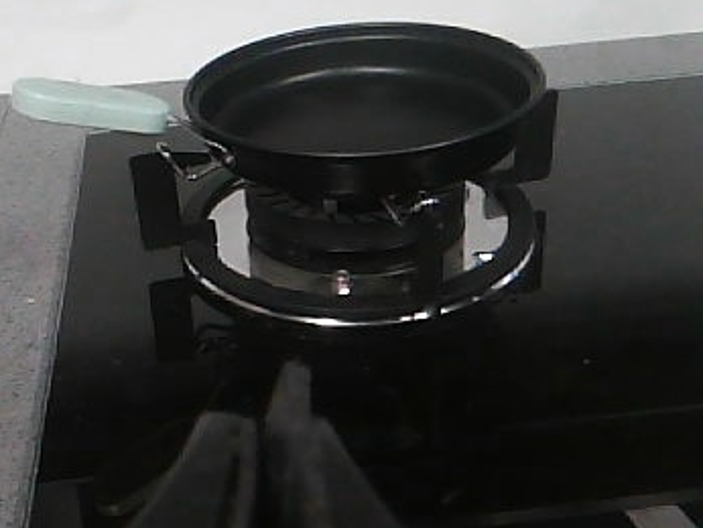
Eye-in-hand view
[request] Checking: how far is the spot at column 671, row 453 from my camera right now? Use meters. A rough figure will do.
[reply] 0.37 m.
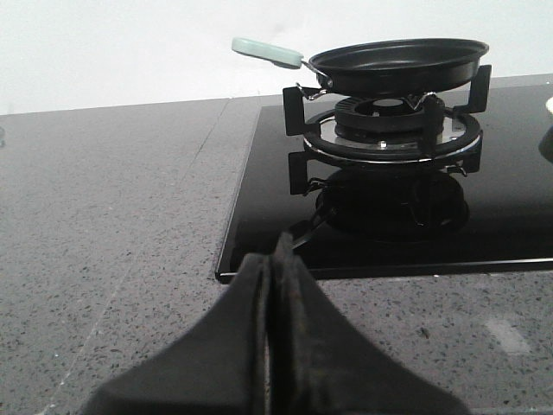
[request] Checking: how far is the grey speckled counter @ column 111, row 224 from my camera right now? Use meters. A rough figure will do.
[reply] 0.34 m.
